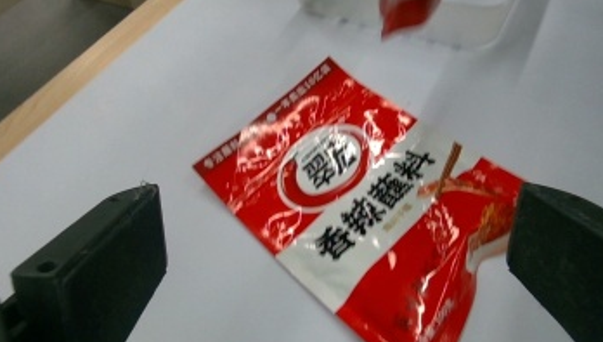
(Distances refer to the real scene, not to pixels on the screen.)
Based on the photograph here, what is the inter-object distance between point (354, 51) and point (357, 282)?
24.0 cm

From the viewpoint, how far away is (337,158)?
11.83 inches

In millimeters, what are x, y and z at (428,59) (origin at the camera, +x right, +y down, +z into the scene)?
(121, -105, 359)

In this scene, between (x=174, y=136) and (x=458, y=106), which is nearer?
(x=458, y=106)

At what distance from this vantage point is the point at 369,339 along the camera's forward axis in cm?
22.0

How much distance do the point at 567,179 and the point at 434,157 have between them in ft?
0.31

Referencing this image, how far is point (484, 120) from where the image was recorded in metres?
0.31

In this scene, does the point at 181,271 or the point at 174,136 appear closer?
the point at 181,271

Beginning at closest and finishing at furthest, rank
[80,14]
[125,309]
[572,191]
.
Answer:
[125,309] → [572,191] → [80,14]

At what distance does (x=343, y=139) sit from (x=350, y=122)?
17 mm

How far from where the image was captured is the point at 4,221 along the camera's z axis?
32.2cm

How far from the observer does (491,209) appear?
0.787 ft

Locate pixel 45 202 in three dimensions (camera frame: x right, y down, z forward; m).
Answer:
(-0.227, 0.028, 0.327)

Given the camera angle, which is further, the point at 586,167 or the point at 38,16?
the point at 38,16

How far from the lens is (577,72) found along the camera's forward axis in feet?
1.07

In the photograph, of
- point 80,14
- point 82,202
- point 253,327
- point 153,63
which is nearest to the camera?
point 253,327

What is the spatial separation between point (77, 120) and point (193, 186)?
169 millimetres

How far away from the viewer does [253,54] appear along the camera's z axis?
0.40 metres

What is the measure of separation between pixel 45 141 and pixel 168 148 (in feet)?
0.46

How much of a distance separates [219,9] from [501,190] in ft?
1.25

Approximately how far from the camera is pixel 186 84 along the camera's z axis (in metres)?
0.39

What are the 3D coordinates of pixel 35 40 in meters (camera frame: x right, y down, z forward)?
(-1.170, -0.572, 1.630)

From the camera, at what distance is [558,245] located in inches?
3.10
